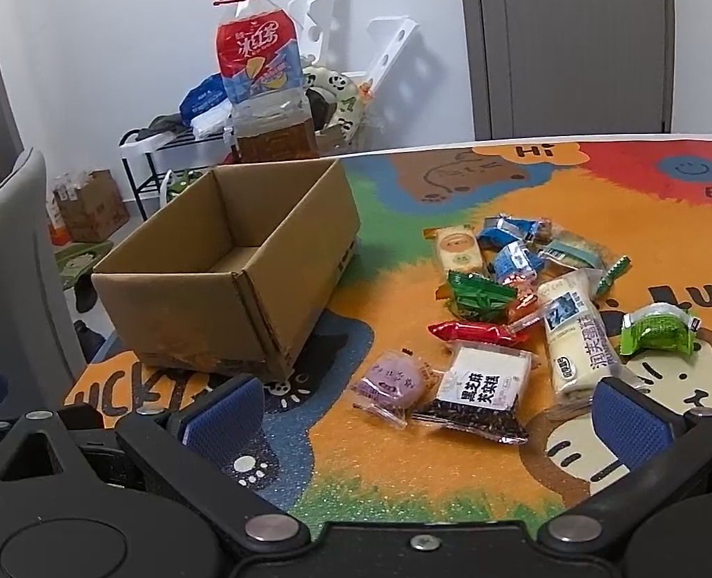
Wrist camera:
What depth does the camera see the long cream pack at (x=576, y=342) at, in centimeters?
I'd estimate 31.5 centimeters.
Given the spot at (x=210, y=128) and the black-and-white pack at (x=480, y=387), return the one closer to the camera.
Going with the black-and-white pack at (x=480, y=387).
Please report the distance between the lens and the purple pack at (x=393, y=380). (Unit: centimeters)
The camera is 33.2 centimeters from the purple pack at (x=393, y=380).
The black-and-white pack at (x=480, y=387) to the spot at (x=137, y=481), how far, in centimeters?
Estimated: 24.7 centimeters.
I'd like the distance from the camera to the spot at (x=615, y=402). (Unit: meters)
0.108 meters from the camera.
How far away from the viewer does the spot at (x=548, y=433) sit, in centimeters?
29.8 centimeters or so.
